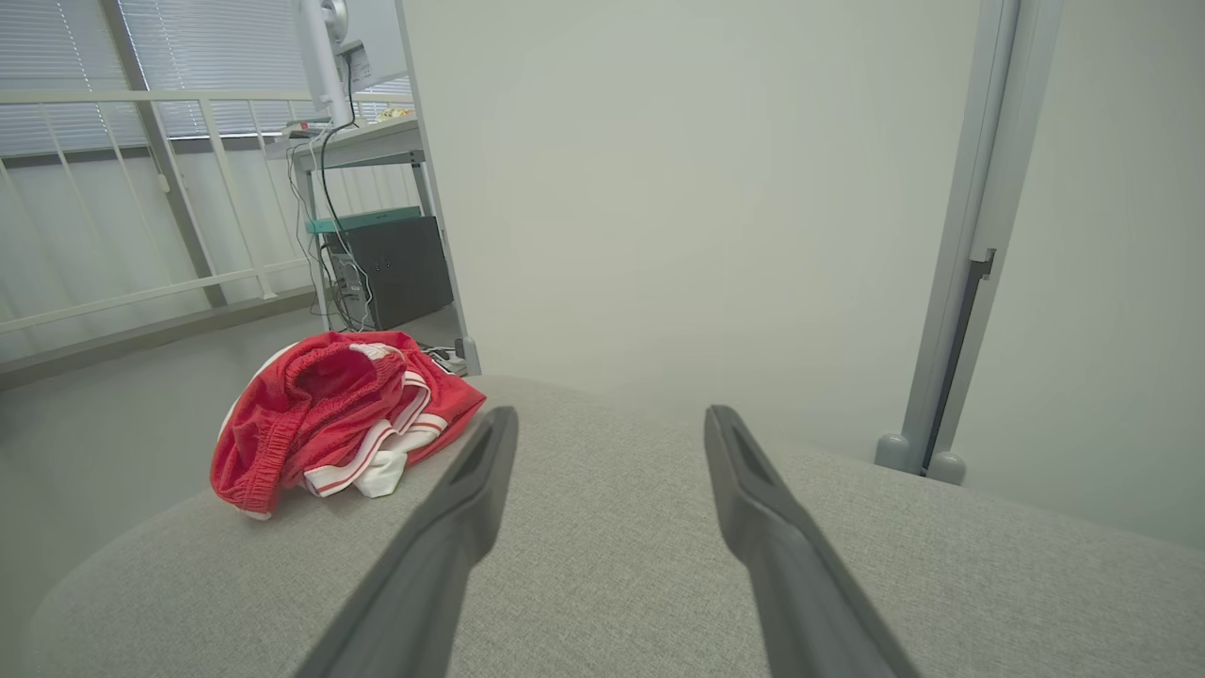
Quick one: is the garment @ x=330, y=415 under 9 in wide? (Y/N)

Y

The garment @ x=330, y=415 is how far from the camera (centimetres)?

The camera sees the garment @ x=330, y=415 at a depth of 39.0 cm.

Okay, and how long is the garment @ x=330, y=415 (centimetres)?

The true length of the garment @ x=330, y=415, not its pixel size, is 20.8 cm.

